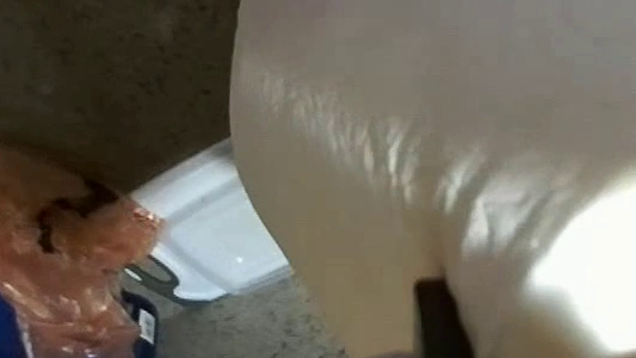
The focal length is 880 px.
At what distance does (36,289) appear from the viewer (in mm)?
899

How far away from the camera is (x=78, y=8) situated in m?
0.780

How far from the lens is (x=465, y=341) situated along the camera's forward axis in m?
0.137

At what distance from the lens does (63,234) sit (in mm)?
904

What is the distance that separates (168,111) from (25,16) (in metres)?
0.156

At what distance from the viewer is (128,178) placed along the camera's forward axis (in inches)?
36.59

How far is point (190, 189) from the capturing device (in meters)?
0.933

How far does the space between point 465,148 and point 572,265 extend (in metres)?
0.032

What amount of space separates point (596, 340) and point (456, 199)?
0.106ft

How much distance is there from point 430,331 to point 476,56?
48mm

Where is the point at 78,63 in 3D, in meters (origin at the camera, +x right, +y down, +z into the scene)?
(-0.217, -0.104, 0.822)

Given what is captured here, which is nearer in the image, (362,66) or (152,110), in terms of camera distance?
(362,66)

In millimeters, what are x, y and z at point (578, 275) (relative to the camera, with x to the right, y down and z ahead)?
(36, 13, 119)

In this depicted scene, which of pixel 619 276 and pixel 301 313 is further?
pixel 301 313

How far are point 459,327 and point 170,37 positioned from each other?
2.293 feet

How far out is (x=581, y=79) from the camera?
130 millimetres

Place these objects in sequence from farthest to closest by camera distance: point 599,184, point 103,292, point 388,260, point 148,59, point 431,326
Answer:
point 103,292 > point 148,59 > point 388,260 > point 431,326 > point 599,184

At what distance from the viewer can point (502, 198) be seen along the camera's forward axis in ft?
0.427

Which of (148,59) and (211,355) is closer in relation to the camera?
(148,59)

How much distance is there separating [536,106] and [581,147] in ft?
0.047

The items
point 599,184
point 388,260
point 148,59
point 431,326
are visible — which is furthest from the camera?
point 148,59

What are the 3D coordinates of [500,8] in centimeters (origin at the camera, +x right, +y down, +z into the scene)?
(3.2, -3.0, 15.4)

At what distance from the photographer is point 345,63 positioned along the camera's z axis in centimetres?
18.6
